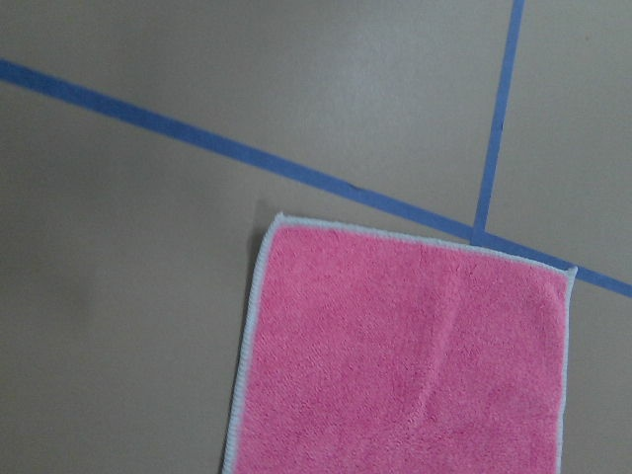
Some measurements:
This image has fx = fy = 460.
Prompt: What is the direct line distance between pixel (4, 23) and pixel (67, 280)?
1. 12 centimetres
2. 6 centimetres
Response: 1

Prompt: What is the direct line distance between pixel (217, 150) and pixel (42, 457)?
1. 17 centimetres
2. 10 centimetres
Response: 1

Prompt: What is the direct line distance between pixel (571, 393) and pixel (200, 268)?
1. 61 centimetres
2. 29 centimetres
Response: 2

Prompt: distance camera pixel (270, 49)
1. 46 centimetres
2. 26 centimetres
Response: 2

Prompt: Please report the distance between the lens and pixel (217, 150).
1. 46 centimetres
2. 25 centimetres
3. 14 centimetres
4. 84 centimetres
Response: 2

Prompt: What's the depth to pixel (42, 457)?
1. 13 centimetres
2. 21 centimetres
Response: 2

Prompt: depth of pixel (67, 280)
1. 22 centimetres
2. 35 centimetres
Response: 1

